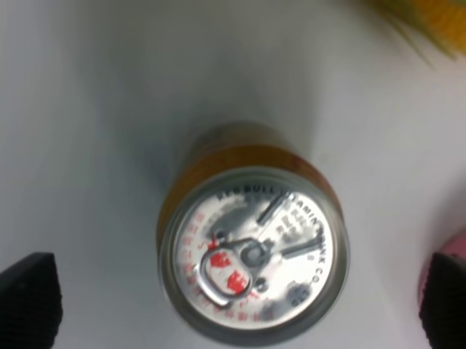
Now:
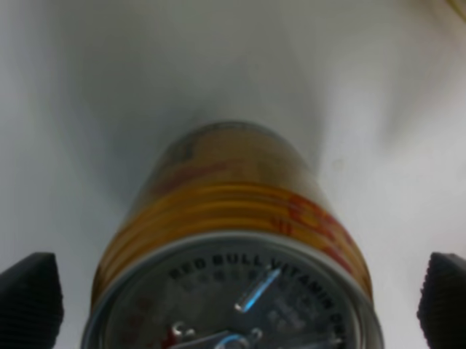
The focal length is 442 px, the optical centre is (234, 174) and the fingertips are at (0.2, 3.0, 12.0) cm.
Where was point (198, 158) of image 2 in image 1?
[226, 137]
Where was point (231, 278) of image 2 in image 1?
[255, 201]
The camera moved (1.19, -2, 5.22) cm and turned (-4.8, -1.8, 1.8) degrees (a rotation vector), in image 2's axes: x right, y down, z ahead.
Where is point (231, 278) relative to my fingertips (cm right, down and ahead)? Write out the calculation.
In image 1: (255, 201)
Lens distortion: small
Without the rotation = (255, 201) rotated by (4.8, 1.8, -1.8) degrees = (269, 163)
Disparity in y = 163 - 278 = -115 px
Pixels from centre = 163 - 174 = -11 px
Depth = (focal length * move down - pixels from centre * move ahead) / disparity = (442 * (-2) - (-11) * 5.22) / (-115) = (-884 - (-57.42)) / (-115) = -826.58 / (-115) = 7.2 cm
Right of the camera = (x - centre x) * depth / focal length = (231 - 234) * 7.2 / 442 = 0.0 cm
Down from the camera = (y - centre y) * depth / focal length = (278 - 174) * 7.2 / 442 = 1.7 cm
From the fingertips = (right, down, depth) - fingertips = (0.0, 1.7, 7.2) - (0.2, 3.0, 12.0) = (-0.2, -1.3, -4.8) cm
Would the fingertips close on that exact spot? no
